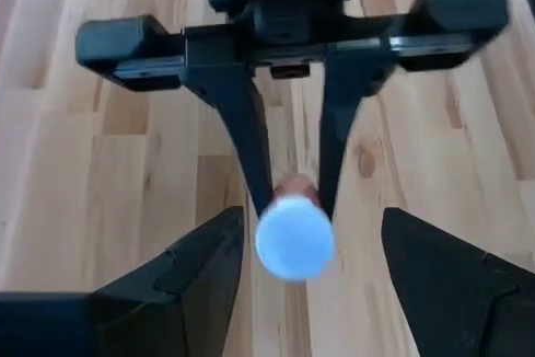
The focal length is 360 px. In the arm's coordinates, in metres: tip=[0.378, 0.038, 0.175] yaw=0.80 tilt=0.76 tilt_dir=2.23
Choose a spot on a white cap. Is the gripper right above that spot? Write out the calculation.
White cap: pixel (293, 230)
Spot straight below the gripper: (316, 228)
Error right in the picture: about -0.006 m
Error up in the picture: about -0.001 m
Picture right, in the arm's axes = (cos(yaw), sin(yaw)) = (cos(0.80), sin(0.80)) = (0.697, 0.717)
Picture up, in the arm's axes = (-sin(yaw), cos(yaw)) = (-0.717, 0.697)
Move = error right * picture right + error up * picture up = -0.006 * (0.697, 0.717) + (-0.001) * (-0.717, 0.697) = (-0.003, -0.005) m
New position = tip + move = (0.378, 0.038) + (-0.003, -0.005) = (0.375, 0.033) m
Length of the move = sqrt((-0.003)^2 + (-0.005)^2) = 0.006 m
Lined up (within 0.02 m)? 0.006 < 0.02, so yes
